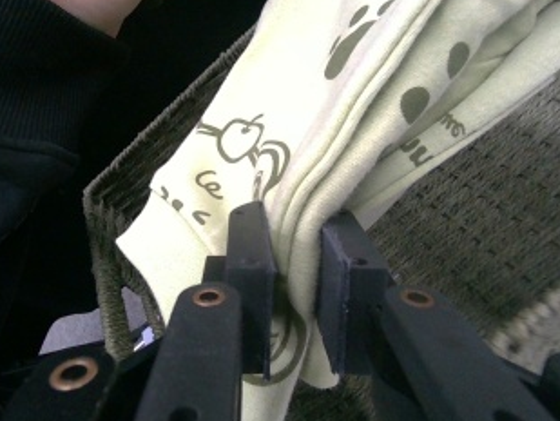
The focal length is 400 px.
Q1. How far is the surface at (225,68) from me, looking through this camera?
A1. About 296 millimeters from the camera.

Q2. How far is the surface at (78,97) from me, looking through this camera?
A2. About 193 millimeters from the camera.

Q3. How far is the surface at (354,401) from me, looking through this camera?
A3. About 236 millimeters from the camera.

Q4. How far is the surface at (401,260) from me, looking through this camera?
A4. About 265 millimeters from the camera.

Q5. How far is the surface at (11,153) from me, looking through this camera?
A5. About 176 millimeters from the camera.

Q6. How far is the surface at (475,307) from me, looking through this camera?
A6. About 229 millimeters from the camera.

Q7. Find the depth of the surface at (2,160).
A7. Roughly 175 millimeters.

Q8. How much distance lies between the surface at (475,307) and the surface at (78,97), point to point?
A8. Somewhere around 243 millimeters.

